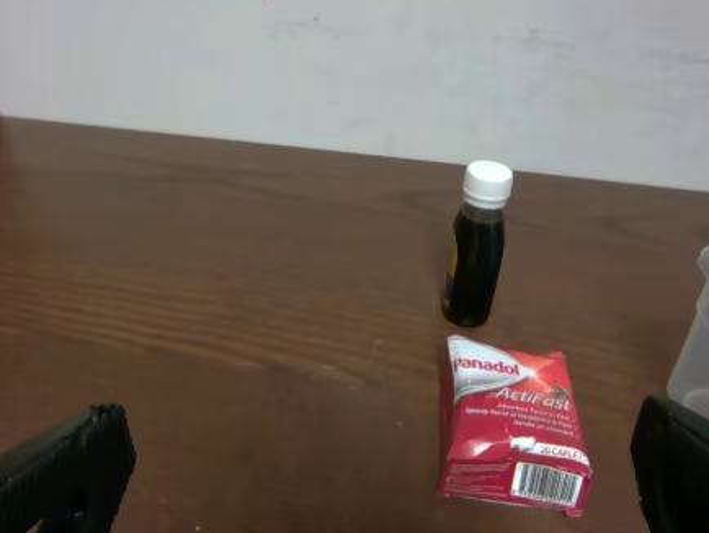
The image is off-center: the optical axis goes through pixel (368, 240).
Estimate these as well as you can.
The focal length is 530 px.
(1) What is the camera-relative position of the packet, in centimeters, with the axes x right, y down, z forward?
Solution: (6.9, 10.0, 25.0)
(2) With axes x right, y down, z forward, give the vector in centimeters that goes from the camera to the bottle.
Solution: (6.7, 2.1, 34.7)
